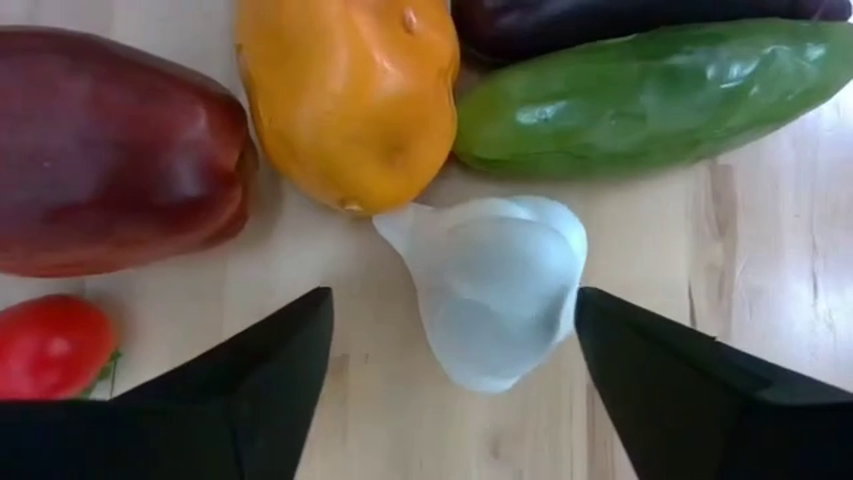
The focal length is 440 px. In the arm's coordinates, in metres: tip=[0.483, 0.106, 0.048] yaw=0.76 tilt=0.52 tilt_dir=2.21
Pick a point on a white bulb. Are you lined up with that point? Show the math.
White bulb: pixel (493, 288)
Going straight down, the gripper lands at: (465, 309)
Error right in the picture ≈ 0.007 m
Error up in the picture ≈ 0.006 m
Picture right, in the arm's axes = (cos(yaw), sin(yaw)) = (cos(0.76), sin(0.76)) = (0.725, 0.689)
Picture up, in the arm's axes = (-sin(yaw), cos(yaw)) = (-0.689, 0.725)
Move = error right * picture right + error up * picture up = 0.007 * (0.725, 0.689) + 0.006 * (-0.689, 0.725) = (0.001, 0.009) m
Goal = tip + move = (0.483, 0.106) + (0.001, 0.009) = (0.484, 0.115) m
Length of the move = sqrt(0.001^2 + 0.009^2) = 0.009 m
Lined up (within 0.02 m)? 0.009 < 0.02, so yes
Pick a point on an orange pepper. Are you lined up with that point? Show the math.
Orange pepper: pixel (349, 99)
Going straight down, the gripper lands at: (465, 309)
Error right in the picture ≈ -0.030 m
Error up in the picture ≈ 0.050 m
Picture right, in the arm's axes = (cos(yaw), sin(yaw)) = (cos(0.76), sin(0.76)) = (0.725, 0.689)
Picture up, in the arm's axes = (-sin(yaw), cos(yaw)) = (-0.689, 0.725)
Move = error right * picture right + error up * picture up = -0.030 * (0.725, 0.689) + 0.050 * (-0.689, 0.725) = (-0.056, 0.016) m
Goal = tip + move = (0.483, 0.106) + (-0.056, 0.016) = (0.427, 0.122) m
Length of the move = sqrt((-0.056)^2 + 0.016^2) = 0.058 m
Lined up (within 0.02 m)? 0.058 >= 0.02, so no
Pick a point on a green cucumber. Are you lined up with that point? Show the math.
Green cucumber: pixel (640, 98)
Going straight down, the gripper lands at: (465, 309)
Error right in the picture ≈ 0.060 m
Error up in the picture ≈ 0.067 m
Picture right, in the arm's axes = (cos(yaw), sin(yaw)) = (cos(0.76), sin(0.76)) = (0.725, 0.689)
Picture up, in the arm's axes = (-sin(yaw), cos(yaw)) = (-0.689, 0.725)
Move = error right * picture right + error up * picture up = 0.060 * (0.725, 0.689) + 0.067 * (-0.689, 0.725) = (-0.003, 0.090) m
Goal = tip + move = (0.483, 0.106) + (-0.003, 0.090) = (0.480, 0.196) m
Length of the move = sqrt((-0.003)^2 + 0.090^2) = 0.090 m
Lined up (within 0.02 m)? 0.090 >= 0.02, so no
